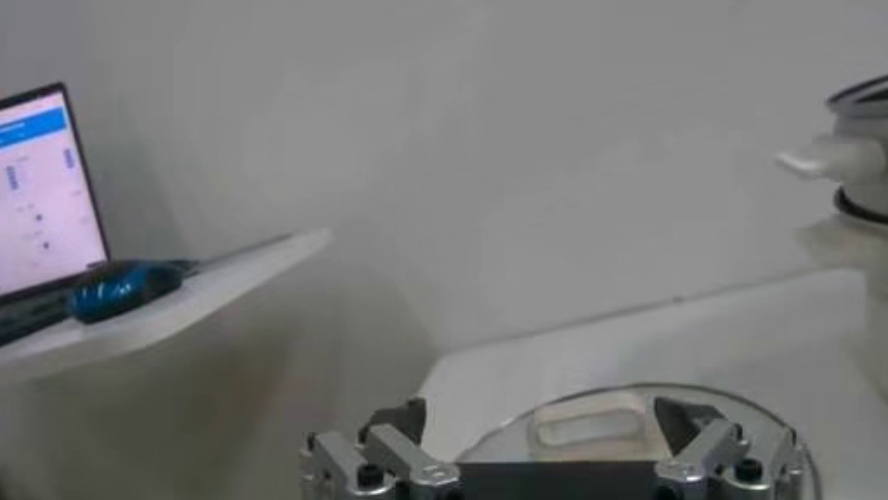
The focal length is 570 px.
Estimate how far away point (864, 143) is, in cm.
33.8
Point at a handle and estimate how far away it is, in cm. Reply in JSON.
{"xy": [847, 158], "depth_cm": 34.1}
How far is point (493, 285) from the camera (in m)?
0.748
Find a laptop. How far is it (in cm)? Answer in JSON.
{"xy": [26, 223], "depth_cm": 71.4}
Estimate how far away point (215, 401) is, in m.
0.860
